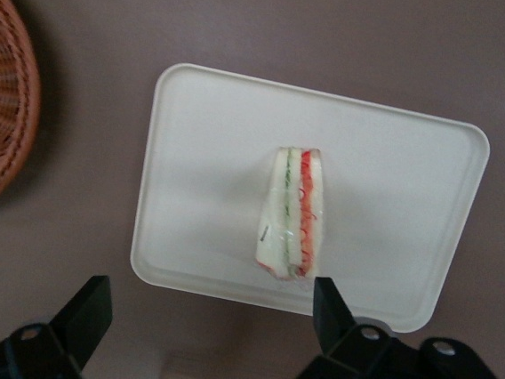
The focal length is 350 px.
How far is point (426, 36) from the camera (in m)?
0.365
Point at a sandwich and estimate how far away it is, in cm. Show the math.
Location: (291, 212)
Edges: (285, 279), (298, 147)
Size in pixels = √((298 - 285)² + (279 - 147)²) = 133 px
Real size ≈ 14.4 cm
Depth = focal length × real size / size in pixels = 350 × 14.4 / 133 = 37.9 cm
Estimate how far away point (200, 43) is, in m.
0.372
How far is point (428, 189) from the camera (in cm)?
39.7
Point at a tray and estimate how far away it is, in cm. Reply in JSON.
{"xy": [398, 175], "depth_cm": 39.5}
